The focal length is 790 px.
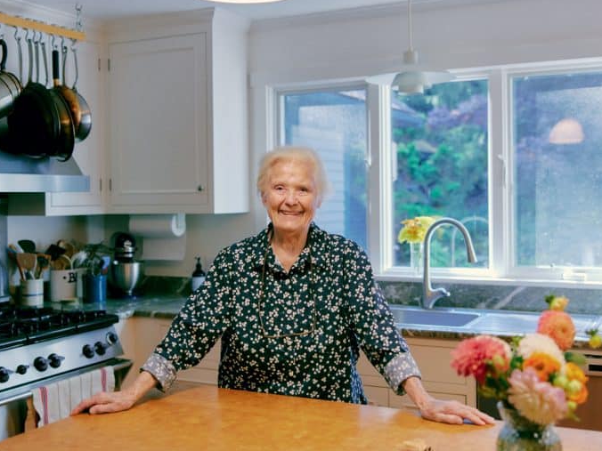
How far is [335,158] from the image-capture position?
4.06 metres

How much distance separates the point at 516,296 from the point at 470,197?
1.71 ft

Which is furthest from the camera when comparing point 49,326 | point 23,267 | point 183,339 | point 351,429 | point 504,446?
point 23,267

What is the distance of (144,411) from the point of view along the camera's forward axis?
1974 millimetres

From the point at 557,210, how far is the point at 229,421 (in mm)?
2229

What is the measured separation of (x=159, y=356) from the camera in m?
2.08

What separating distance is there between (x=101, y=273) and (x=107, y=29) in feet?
4.19

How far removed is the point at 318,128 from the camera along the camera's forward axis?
4098 mm

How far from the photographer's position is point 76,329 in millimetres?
3330

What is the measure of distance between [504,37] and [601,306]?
1.27 meters

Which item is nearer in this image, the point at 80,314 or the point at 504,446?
the point at 504,446

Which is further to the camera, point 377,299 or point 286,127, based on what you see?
point 286,127

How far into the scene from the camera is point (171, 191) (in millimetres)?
3955

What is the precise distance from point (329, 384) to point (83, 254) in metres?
2.37

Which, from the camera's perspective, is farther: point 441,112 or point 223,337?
point 441,112

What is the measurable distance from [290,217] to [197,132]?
5.81 feet

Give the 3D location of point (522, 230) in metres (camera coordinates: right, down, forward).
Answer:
(1.03, 0.02, 3.66)

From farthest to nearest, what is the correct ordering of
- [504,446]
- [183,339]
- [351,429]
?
[183,339] > [351,429] > [504,446]

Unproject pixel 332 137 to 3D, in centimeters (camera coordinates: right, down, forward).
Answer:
(16, -46, 407)

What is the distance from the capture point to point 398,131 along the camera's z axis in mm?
3935

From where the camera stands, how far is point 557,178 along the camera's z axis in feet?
11.7

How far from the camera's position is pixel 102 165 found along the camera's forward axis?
4123 millimetres

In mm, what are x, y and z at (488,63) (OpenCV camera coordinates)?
(859, -743, 3600)
